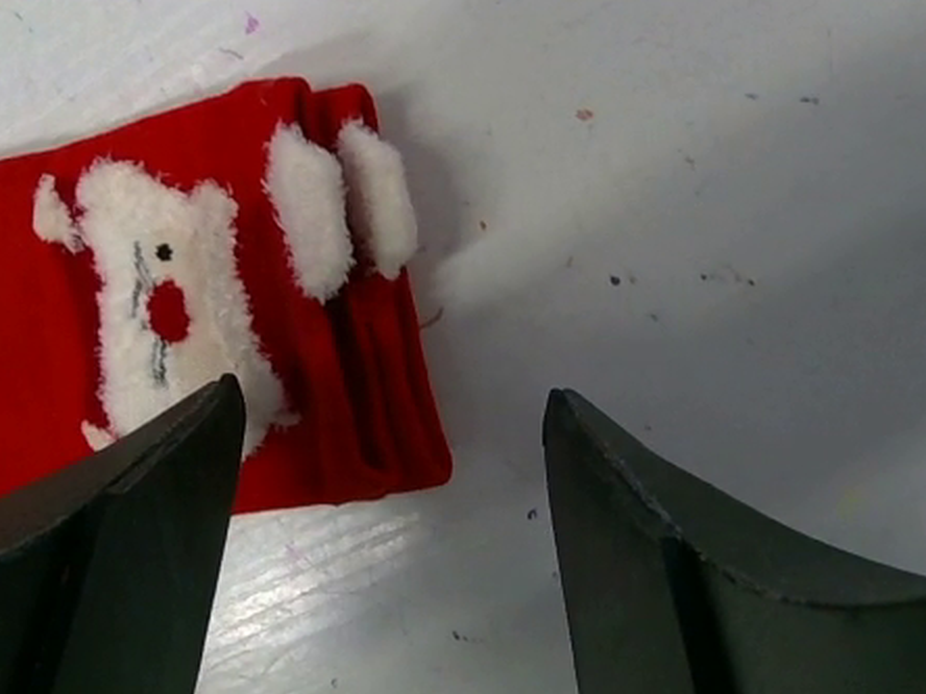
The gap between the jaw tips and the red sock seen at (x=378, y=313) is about 1.7 cm.
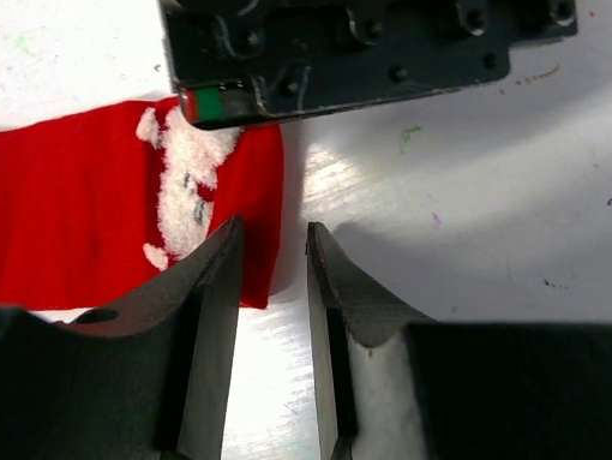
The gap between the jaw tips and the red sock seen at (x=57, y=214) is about 9.8 cm.
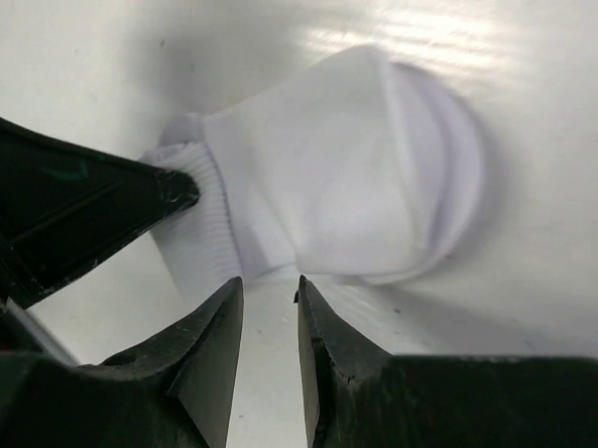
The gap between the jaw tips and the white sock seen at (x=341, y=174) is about 5.5 cm.
